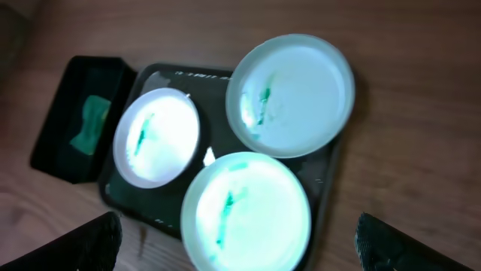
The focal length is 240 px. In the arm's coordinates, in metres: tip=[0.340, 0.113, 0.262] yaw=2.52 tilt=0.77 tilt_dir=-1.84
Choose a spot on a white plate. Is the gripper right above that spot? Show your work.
White plate: at (289, 98)
Spot straight below the gripper: (298, 212)
Error right in the picture ≈ -0.004 m
Error up in the picture ≈ 0.166 m
Picture right, in the arm's axes = (cos(yaw), sin(yaw)) = (cos(2.52), sin(2.52)) = (-0.813, 0.582)
Picture up, in the arm's axes = (-sin(yaw), cos(yaw)) = (-0.582, -0.813)
Move = error right × picture right + error up × picture up = -0.004 × (-0.813, 0.582) + 0.166 × (-0.582, -0.813) = (-0.093, -0.137) m
Goal = tip + move = (0.340, 0.113) + (-0.093, -0.137) = (0.247, -0.024) m
Distance to move = √((-0.093)² + (-0.137)²) = 0.166 m
Lined up (within 0.02 m)? 0.166 ≥ 0.02, so no
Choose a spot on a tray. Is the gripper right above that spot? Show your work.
Tray: at (151, 205)
Spot straight below the gripper: (298, 212)
Error right in the picture ≈ -0.254 m
Error up in the picture ≈ 0.005 m
Picture right, in the arm's axes = (cos(yaw), sin(yaw)) = (cos(2.52), sin(2.52)) = (-0.813, 0.582)
Picture up, in the arm's axes = (-sin(yaw), cos(yaw)) = (-0.582, -0.813)
Move = error right × picture right + error up × picture up = -0.254 × (-0.813, 0.582) + 0.005 × (-0.582, -0.813) = (0.204, -0.152) m
Goal = tip + move = (0.340, 0.113) + (0.204, -0.152) = (0.544, -0.039) m
Distance to move = √(0.204² + (-0.152)²) = 0.254 m
Lined up (within 0.02 m)? 0.254 ≥ 0.02, so no
